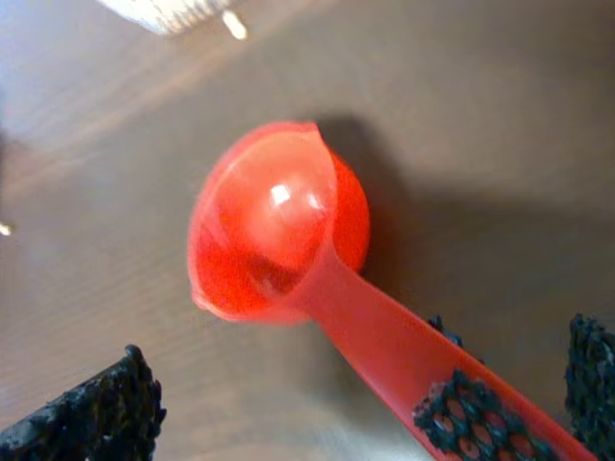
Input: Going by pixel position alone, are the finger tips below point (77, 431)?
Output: no
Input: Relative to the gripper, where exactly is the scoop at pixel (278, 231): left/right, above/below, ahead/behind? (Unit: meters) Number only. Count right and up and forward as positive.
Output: -0.025, 0.007, 0.065
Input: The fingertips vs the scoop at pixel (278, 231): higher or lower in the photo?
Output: lower
